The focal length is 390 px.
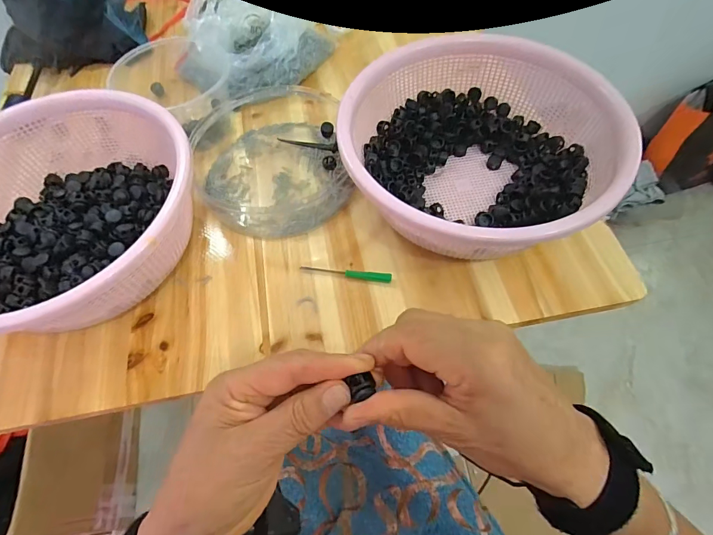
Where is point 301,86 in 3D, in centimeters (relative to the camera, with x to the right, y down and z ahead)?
(-8.3, -27.2, 58.8)

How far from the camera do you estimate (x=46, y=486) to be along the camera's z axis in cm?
70.7

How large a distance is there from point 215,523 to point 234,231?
321 millimetres

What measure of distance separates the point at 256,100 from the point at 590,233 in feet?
1.56

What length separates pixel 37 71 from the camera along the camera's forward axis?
59.3 centimetres

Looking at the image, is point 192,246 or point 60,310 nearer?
point 60,310

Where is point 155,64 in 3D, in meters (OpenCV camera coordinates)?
(-0.326, -0.329, 0.636)

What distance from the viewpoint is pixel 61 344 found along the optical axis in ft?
1.33

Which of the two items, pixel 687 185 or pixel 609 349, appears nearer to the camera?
pixel 609 349

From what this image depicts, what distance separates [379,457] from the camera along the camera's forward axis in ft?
1.92

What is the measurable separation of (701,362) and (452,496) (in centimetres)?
106.2

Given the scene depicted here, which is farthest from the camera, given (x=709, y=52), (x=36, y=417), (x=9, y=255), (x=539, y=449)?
(x=709, y=52)

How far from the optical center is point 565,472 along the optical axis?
7.36 inches

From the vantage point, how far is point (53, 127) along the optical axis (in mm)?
551

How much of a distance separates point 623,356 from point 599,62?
125.6cm

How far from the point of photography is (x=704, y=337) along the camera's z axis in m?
1.17

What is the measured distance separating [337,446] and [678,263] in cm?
126.4

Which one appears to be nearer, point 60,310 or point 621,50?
point 60,310

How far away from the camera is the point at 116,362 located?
1.275 ft

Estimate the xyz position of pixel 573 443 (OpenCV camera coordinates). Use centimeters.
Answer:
(10.7, 8.7, 19.1)

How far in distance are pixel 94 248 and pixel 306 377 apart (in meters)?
0.31

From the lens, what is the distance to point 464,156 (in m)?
0.49

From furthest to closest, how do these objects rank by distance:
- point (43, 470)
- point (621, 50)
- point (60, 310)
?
point (621, 50)
point (43, 470)
point (60, 310)
